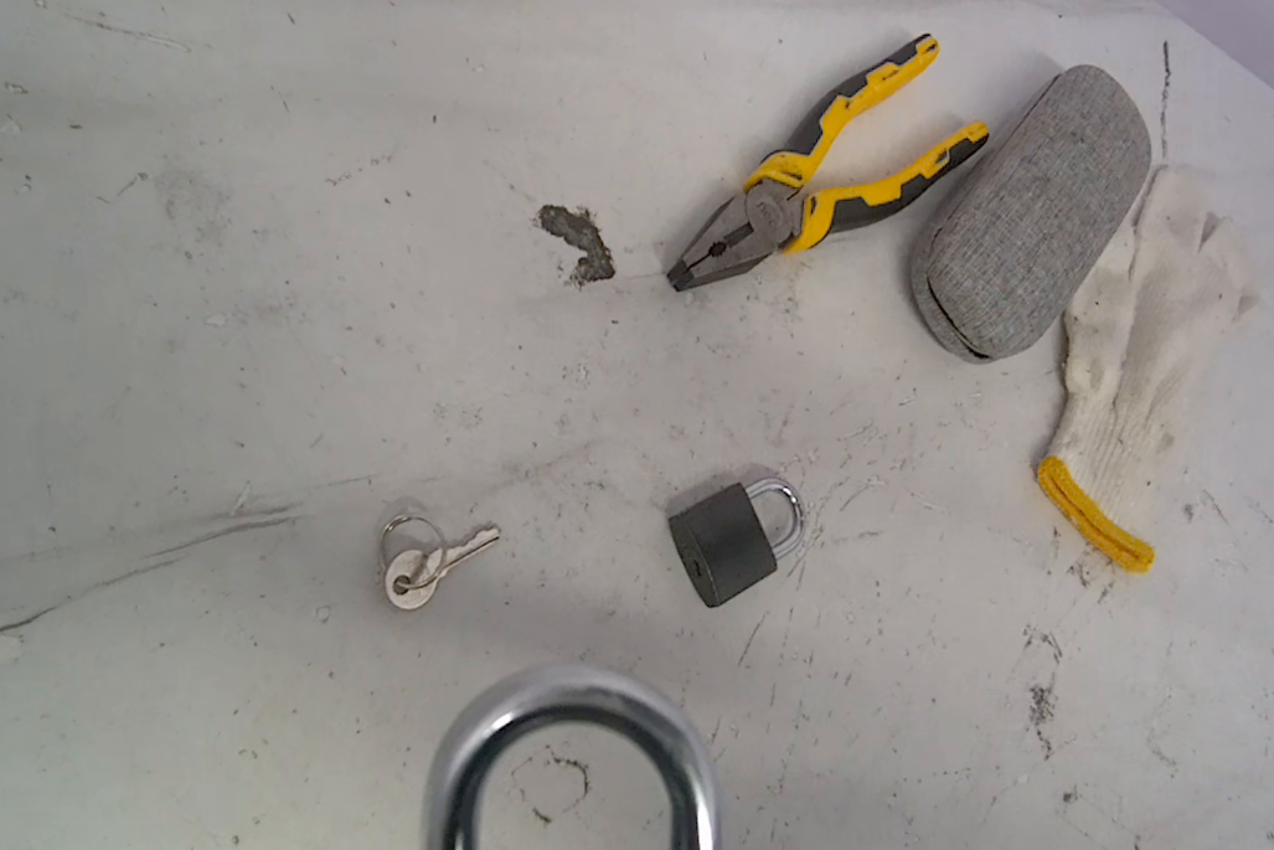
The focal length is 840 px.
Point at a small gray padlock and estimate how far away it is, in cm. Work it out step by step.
Pixel: (731, 555)
Opposite edges: (719, 490), (764, 578)
Size in pixels = √((764 − 719)² + (578 − 490)²) = 99 px
Real size ≈ 3.2 cm
Depth = focal length × real size ÷ size in pixels = 840 × 3.2 ÷ 99 = 27.2 cm
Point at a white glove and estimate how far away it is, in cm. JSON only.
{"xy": [1161, 297], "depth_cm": 39.7}
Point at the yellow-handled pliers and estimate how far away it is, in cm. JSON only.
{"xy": [764, 219], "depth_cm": 30.5}
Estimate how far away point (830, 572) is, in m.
0.310
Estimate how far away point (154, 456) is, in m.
0.227
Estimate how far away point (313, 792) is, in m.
0.229
